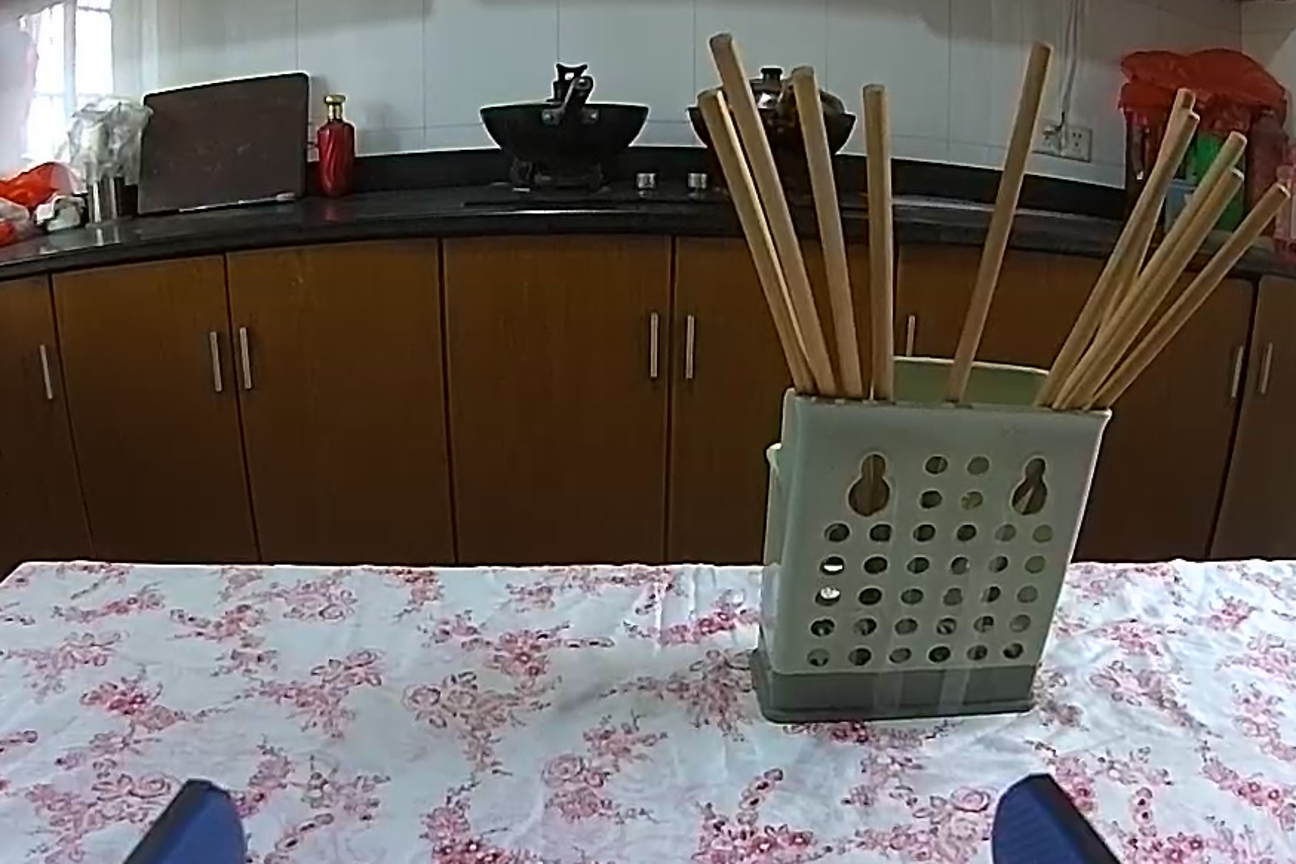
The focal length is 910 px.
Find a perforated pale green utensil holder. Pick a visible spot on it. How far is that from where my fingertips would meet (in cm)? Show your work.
Where the fingertips would meet: pixel (620, 777), depth ≈ 13.1 cm
Perforated pale green utensil holder: pixel (920, 525), depth ≈ 33.8 cm
Forward = object depth - fingertip depth = 33.8 - 13.1 = 20.7 cm
Right of the fingertips ≈ 11.5 cm
Down from the fingertips ≈ -4.0 cm
Straight-line distance = √(forward² + right² + down²) = √(20.7² + 11.5² + (-4.0)²) = 24.0 cm
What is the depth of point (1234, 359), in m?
1.459
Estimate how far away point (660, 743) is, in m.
0.357
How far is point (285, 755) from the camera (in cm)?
33.8
